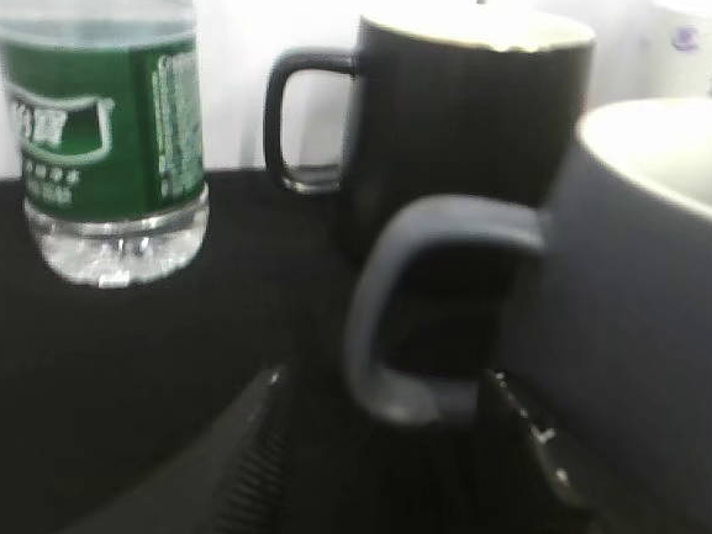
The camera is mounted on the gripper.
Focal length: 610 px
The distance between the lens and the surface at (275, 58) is 11.1 inches.
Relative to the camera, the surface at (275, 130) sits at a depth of 8.8 inches.
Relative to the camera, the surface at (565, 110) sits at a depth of 7.8 inches.
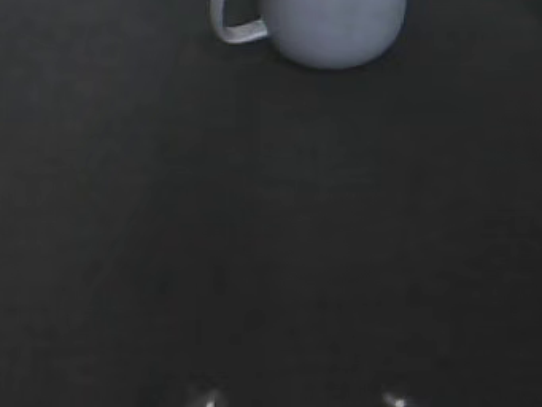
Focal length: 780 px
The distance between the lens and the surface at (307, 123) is 17.4 inches.
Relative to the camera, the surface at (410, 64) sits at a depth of 18.8 inches.
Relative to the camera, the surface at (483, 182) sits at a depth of 15.8 inches.
